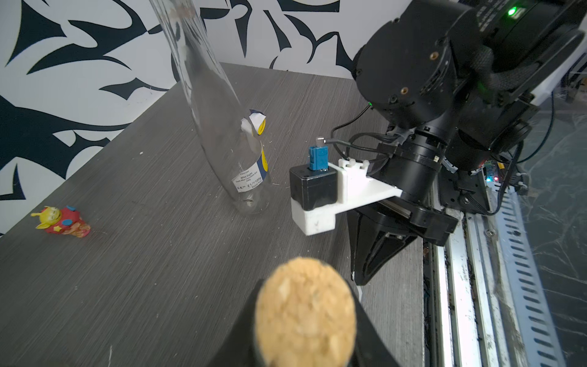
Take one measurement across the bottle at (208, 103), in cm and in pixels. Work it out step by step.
Actual size ≈ 4.9 cm
Edge pixels: (191, 111), (235, 93)
Size in the image = √((235 − 191)² + (111 − 93)²) = 48 px
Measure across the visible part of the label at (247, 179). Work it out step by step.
Actual size ≈ 5.6 cm
Edge pixels: (237, 190), (266, 161)
Size in the image = √((266 − 237)² + (190 − 161)²) = 41 px
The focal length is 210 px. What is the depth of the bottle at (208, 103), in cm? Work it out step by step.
Distance = focal length × actual size / size in the image = 210 × 4.9 / 48 = 21.4 cm
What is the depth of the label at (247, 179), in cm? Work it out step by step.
Distance = focal length × actual size / size in the image = 210 × 5.6 / 41 = 28.7 cm
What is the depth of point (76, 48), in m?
0.433
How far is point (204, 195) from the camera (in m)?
0.397
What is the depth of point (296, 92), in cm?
57.4
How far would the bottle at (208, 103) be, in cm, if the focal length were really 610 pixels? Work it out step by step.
Distance = focal length × actual size / size in the image = 610 × 4.9 / 48 = 62.3 cm
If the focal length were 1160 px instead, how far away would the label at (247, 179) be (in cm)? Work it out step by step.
Distance = focal length × actual size / size in the image = 1160 × 5.6 / 41 = 158.4 cm
